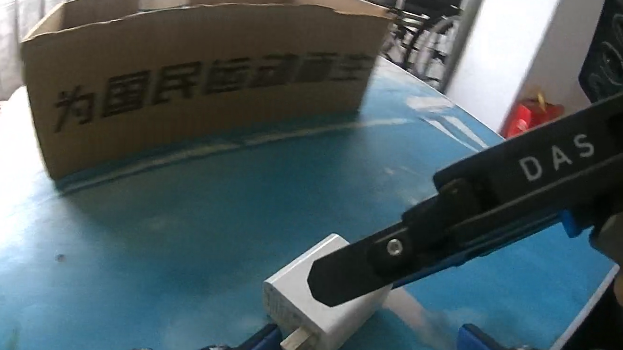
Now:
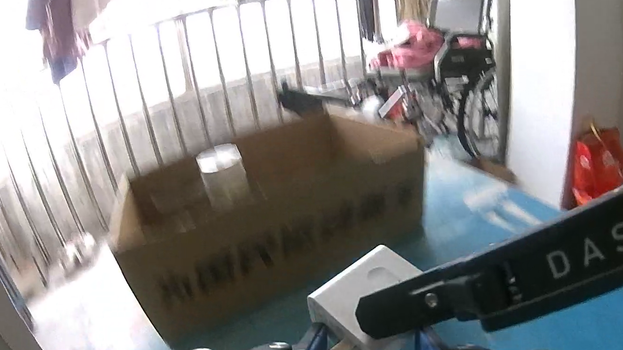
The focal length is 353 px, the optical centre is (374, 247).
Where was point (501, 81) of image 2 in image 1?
[461, 28]
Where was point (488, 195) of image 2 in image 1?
[433, 106]
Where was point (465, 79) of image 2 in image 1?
[425, 16]
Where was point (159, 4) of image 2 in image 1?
out of view
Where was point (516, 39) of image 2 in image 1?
out of view
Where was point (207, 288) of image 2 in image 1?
[111, 114]
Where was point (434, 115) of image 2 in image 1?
hidden
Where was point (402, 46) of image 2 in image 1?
out of view
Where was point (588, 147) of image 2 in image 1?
[531, 112]
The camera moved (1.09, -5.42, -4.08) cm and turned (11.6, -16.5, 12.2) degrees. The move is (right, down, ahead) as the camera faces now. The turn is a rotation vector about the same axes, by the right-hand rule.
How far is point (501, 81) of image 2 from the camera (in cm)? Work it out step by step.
Same point in image 1: (461, 28)
Lens distortion: too large to triangulate
Estimated depth ≈ 138.6 cm
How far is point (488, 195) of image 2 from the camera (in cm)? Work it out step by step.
Same point in image 1: (433, 106)
Lens distortion: too large to triangulate
Estimated depth ≈ 47.6 cm
